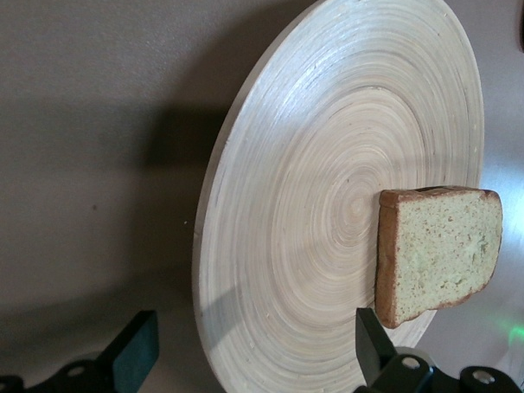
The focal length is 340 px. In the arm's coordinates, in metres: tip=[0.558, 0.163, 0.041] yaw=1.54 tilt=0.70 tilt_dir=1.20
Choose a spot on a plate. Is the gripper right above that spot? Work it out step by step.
Plate: at (360, 105)
Spot straight below the gripper: (240, 300)
Offset right in the picture ~ 0.112 m
Offset up in the picture ~ 0.093 m
Picture right, in the arm's axes = (cos(yaw), sin(yaw)) = (cos(1.54), sin(1.54)) = (0.031, 1.000)
Picture up, in the arm's axes = (-sin(yaw), cos(yaw)) = (-1.000, 0.031)
Move = offset right * picture right + offset up * picture up = 0.112 * (0.031, 1.000) + 0.093 * (-1.000, 0.031) = (-0.090, 0.115) m
Target = tip + move = (0.558, 0.163) + (-0.090, 0.115) = (0.468, 0.278) m
Distance to move = sqrt((-0.090)**2 + 0.115**2) = 0.146 m
Lined up (within 0.02 m)? 0.146 >= 0.02, so no
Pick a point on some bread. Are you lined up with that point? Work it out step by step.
Bread: at (441, 232)
Spot straight below the gripper: (240, 300)
Offset right in the picture ~ 0.196 m
Offset up in the picture ~ -0.016 m, after correcting for the viewing angle (in raw pixels, the point is above the landing spot)
Picture right, in the arm's axes = (cos(yaw), sin(yaw)) = (cos(1.54), sin(1.54)) = (0.031, 1.000)
Picture up, in the arm's axes = (-sin(yaw), cos(yaw)) = (-1.000, 0.031)
Move = offset right * picture right + offset up * picture up = 0.196 * (0.031, 1.000) + (-0.016) * (-1.000, 0.031) = (0.022, 0.196) m
Target = tip + move = (0.558, 0.163) + (0.022, 0.196) = (0.580, 0.359) m
Distance to move = sqrt(0.022**2 + 0.196**2) = 0.197 m
Lined up (within 0.02 m)? 0.197 >= 0.02, so no
